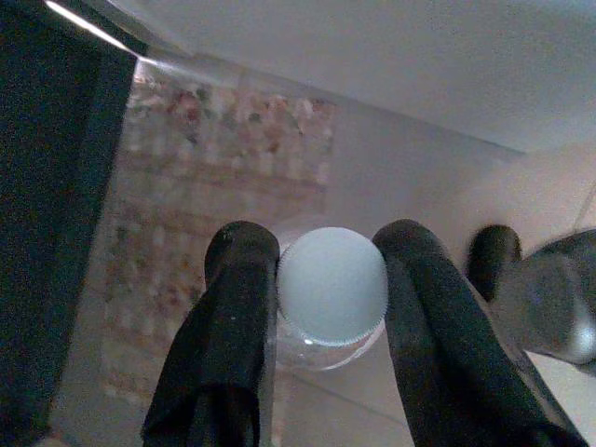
From the lens, the spot at pixel [173, 115] is about 69.0 cm away.
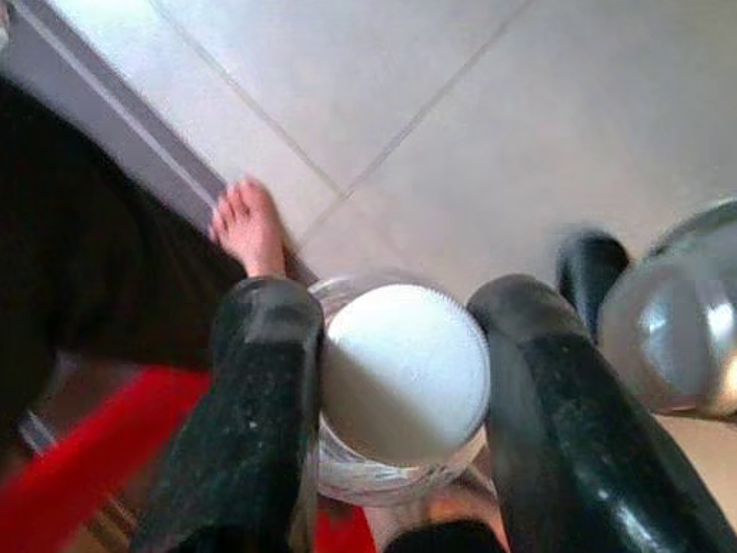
From the lens, the spot at pixel [360, 367] is about 8.6 cm away.
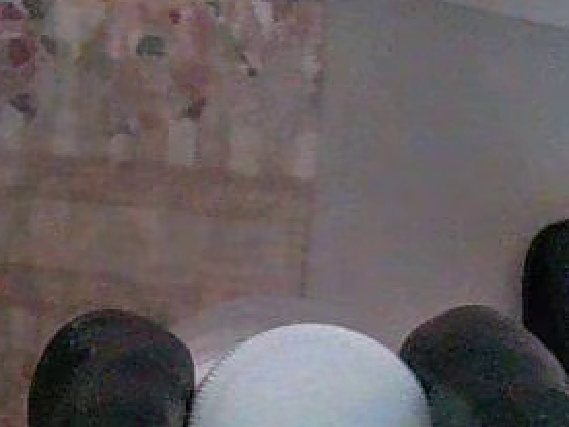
From the lens, the spot at pixel [367, 347] is about 9.4 cm away.
